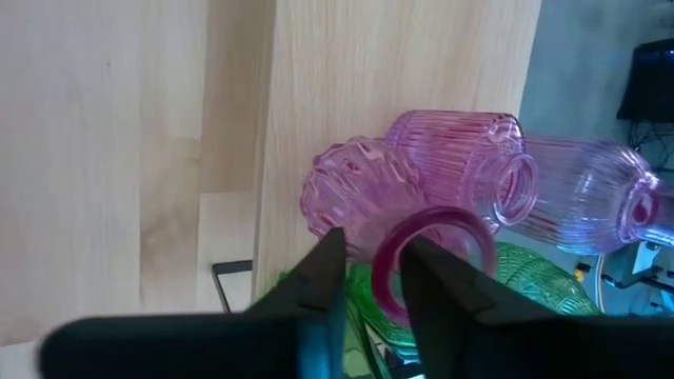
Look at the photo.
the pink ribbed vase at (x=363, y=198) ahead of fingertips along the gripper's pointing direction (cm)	2.3
